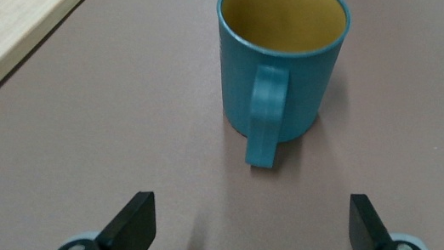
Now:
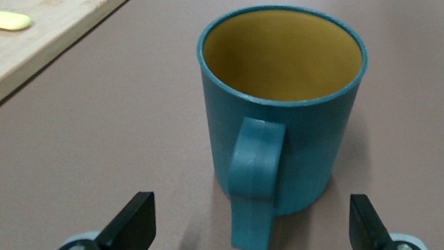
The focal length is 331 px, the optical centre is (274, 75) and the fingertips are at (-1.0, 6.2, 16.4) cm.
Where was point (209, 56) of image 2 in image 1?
[227, 16]
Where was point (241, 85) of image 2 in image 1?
[253, 39]
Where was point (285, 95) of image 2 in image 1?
[287, 47]
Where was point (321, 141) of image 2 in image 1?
[313, 84]
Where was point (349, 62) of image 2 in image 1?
[335, 21]
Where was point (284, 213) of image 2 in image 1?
[282, 140]
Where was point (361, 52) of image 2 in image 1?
[346, 14]
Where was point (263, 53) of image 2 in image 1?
[267, 13]
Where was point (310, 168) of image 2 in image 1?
[304, 105]
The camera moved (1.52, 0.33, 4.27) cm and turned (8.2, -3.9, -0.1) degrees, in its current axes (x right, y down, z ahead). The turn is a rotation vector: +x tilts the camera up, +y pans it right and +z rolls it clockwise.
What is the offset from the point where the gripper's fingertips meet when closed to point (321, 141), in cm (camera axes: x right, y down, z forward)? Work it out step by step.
Match in image 1: (313, 84)
Lens distortion: small
With the camera's turn undone = (313, 84) rotated by (-8.2, 3.9, 0.1) degrees = (337, 132)
Shift in x = 337 - 321 = 16 px
Pixels from centre = 337 - 274 = 63 px
Depth = (focal length * move right - pixels from centre * move ahead) / shift = (331 * 1.52 - 63 * 4.27) / 16 = (503.12 - 269.01) / 16 = 234.11 / 16 = 14.6 cm
Right of the camera = (x - centre x) * depth / focal length = (321 - 274) * 14.6 / 331 = 2.1 cm
Down from the camera = (y - centre y) * depth / focal length = (141 - 75) * 14.6 / 331 = 2.9 cm
From the fingertips = (right, down, depth) - fingertips = (2.1, 2.9, 14.6) - (-1.0, 6.2, 16.4) = (3.1, -3.3, -1.8) cm
Between the fingers? no
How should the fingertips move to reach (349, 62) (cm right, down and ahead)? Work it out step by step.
Match in image 1: (335, 21)
Lens distortion: small
With the camera's turn undone = (335, 21) rotated by (-8.2, 3.9, 0.1) degrees = (358, 69)
Shift in x = 358 - 349 = 9 px, too small to triangulate
Estimated depth ~ 16.8 cm
Right of the camera = (x - centre x) * depth / focal length = (349 - 274) * 16.8 / 331 = 3.8 cm
Down from the camera = (y - centre y) * depth / focal length = (62 - 75) * 16.8 / 331 = -0.7 cm
From the fingertips = (right, down, depth) - fingertips = (3.8, -0.7, 16.8) - (-1.0, 6.2, 16.4) = (4.8, -6.9, 0.4) cm
Between the fingers? no
